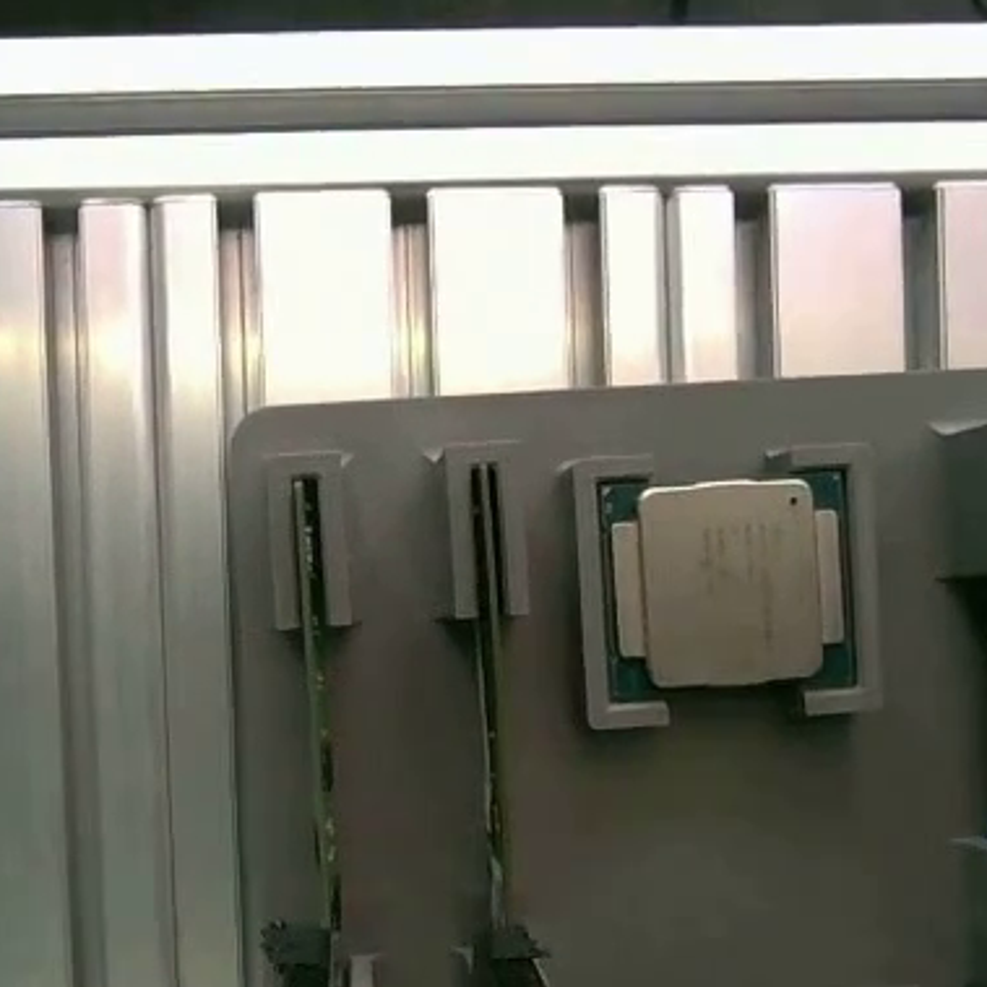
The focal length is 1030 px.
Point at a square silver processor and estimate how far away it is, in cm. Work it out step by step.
Location: (730, 548)
Opposite edges: (726, 481), (737, 687)
Span in pixels = √((737 - 726)² + (687 - 481)²) = 206 px
Real span ≈ 4.4 cm
Depth = focal length × real span / span in pixels = 1030 × 4.4 / 206 = 22.0 cm
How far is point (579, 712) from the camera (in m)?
0.230
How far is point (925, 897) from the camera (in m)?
0.234
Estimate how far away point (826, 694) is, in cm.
22.1
